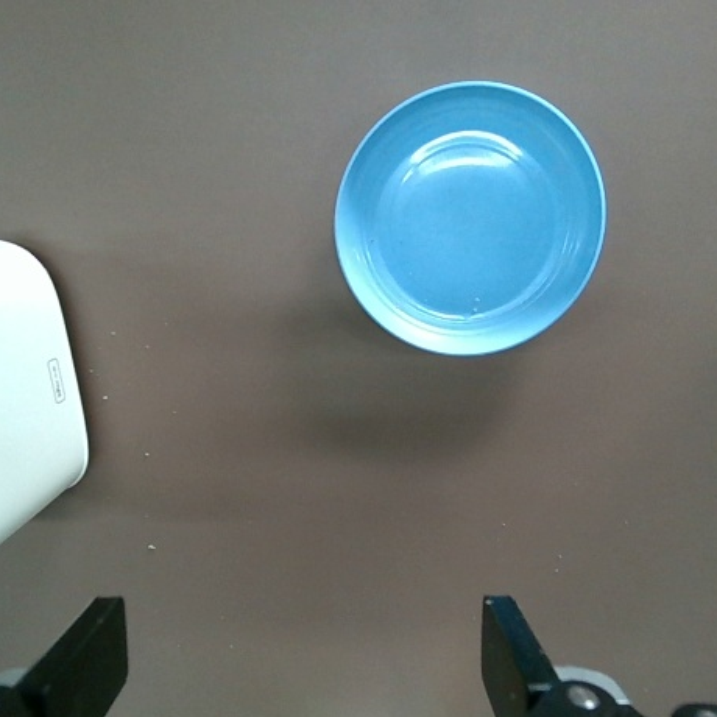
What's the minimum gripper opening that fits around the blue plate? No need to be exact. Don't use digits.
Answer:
Twenty centimetres
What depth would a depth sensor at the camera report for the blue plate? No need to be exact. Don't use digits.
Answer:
Forty-six centimetres
